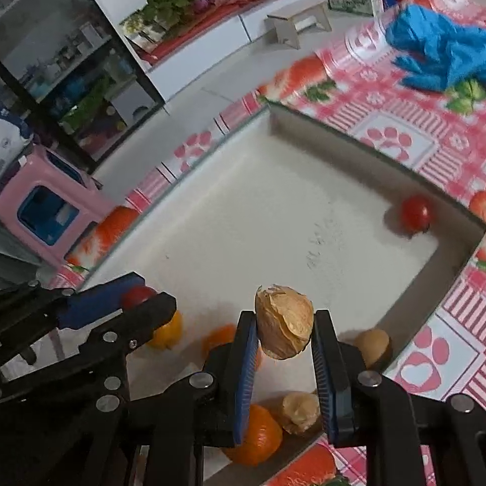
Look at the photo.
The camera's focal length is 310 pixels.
**Question:** If the papery tan husked fruit at pixel <283, 309> tows the cherry tomato at pixel <414, 214> behind it, which way is the pair heading in the image, right or left?
**Answer:** left

**Question:** From which side of the photo should a sideways-moving cover start so that the cherry tomato at pixel <414, 214> stays visible longer than the papery tan husked fruit at pixel <283, 309>, left or right?
**Answer:** left

